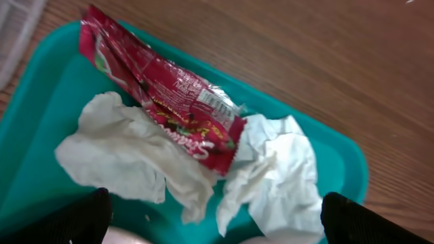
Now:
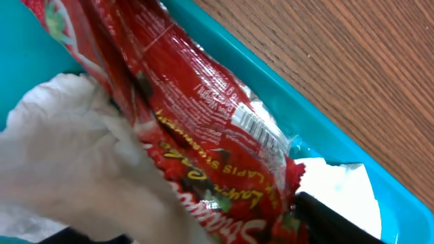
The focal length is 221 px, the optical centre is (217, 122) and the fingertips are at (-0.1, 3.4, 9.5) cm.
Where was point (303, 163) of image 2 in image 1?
[247, 117]
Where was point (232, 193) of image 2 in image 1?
[192, 129]
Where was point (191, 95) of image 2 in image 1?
[172, 88]
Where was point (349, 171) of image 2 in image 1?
[284, 121]
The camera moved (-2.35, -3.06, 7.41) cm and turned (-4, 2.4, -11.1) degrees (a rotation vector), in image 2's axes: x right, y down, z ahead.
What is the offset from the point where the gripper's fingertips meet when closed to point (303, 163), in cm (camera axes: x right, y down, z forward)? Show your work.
In image 1: (247, 117)
Lens distortion: small
Corrected for the turn = (247, 117) rotated by (4, -2.4, 11.1) degrees = (240, 107)
Shift in x = 240 - 303 = -63 px
Pixels from centre = 240 - 217 = 23 px
Depth = (focal length · move right - pixels from centre · move ahead) / shift = (221 · (-2.35) - 23 · 7.41) / (-63) = (-519.35 - 170.43) / (-63) = -689.78 / (-63) = 10.9 cm
Right of the camera = (x - centre x) · depth / focal length = (303 - 217) · 10.9 / 221 = 4.2 cm
Down from the camera = (y - centre y) · depth / focal length = (163 - 122) · 10.9 / 221 = 2.0 cm
From the fingertips = (right, down, depth) - fingertips = (4.2, 2.0, 10.9) - (-0.1, 3.4, 9.5) = (4.3, -1.4, 1.4) cm
Between the fingers? no
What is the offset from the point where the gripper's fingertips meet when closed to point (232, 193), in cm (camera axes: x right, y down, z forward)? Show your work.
In image 1: (192, 129)
Lens distortion: small
Corrected for the turn = (192, 129) rotated by (4, -2.4, 11.1) degrees = (183, 108)
Shift in y = 108 - 193 = -85 px
Pixels from centre = 108 - 122 = -14 px
Depth = (focal length · move down - pixels from centre · move ahead) / shift = (221 · (-3.06) - (-14) · 7.41) / (-85) = (-676.26 - (-103.74)) / (-85) = -572.52 / (-85) = 6.7 cm
Right of the camera = (x - centre x) · depth / focal length = (232 - 217) · 6.7 / 221 = 0.5 cm
Down from the camera = (y - centre y) · depth / focal length = (193 - 122) · 6.7 / 221 = 2.2 cm
From the fingertips = (right, down, depth) - fingertips = (0.5, 2.2, 6.7) - (-0.1, 3.4, 9.5) = (0.6, -1.2, -2.8) cm
Between the fingers? no
